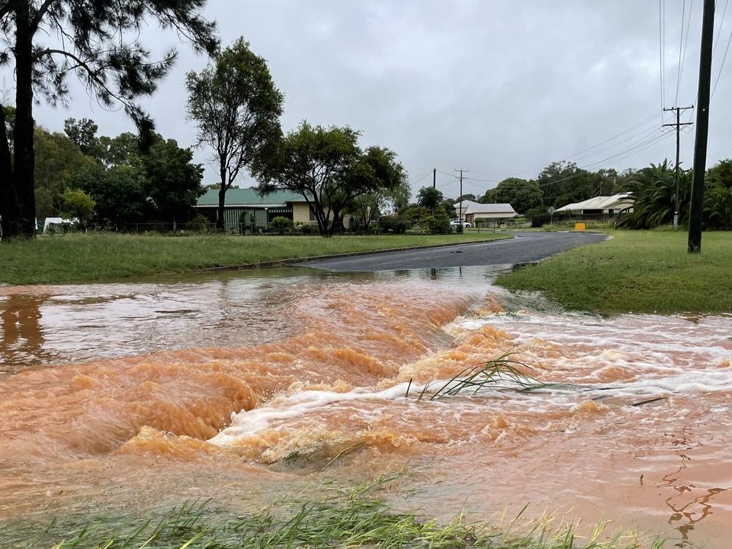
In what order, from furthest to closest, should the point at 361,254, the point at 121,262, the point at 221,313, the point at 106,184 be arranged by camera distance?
the point at 106,184
the point at 361,254
the point at 121,262
the point at 221,313

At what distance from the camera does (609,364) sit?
5.89 m

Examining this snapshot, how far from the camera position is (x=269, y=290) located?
11.5 meters

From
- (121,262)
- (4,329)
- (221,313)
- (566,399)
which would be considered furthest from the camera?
(121,262)

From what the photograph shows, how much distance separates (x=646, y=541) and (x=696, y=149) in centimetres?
1492

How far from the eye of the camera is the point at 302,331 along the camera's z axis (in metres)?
7.19

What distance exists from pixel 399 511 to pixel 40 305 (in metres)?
8.61

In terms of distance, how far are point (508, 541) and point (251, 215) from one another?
50368mm

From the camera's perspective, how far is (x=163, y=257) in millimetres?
16190

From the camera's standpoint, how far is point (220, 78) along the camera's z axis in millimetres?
31973

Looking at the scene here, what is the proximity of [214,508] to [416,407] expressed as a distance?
2345mm

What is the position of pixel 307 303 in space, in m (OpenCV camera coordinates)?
(-1.01, 0.50, 9.56)

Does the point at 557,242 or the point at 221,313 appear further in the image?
the point at 557,242

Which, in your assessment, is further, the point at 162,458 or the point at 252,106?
the point at 252,106

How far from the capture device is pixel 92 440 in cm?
367

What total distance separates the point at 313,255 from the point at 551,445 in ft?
57.7

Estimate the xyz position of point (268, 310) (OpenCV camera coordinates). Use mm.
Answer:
(-1559, 583, 8866)

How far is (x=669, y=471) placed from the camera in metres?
3.13

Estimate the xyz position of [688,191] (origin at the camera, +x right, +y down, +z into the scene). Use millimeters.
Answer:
(24351, -6305, 41091)

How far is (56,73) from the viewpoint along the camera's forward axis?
19406 mm

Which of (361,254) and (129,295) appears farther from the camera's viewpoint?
(361,254)

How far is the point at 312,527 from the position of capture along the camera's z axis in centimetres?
213

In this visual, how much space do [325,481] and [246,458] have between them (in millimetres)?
851
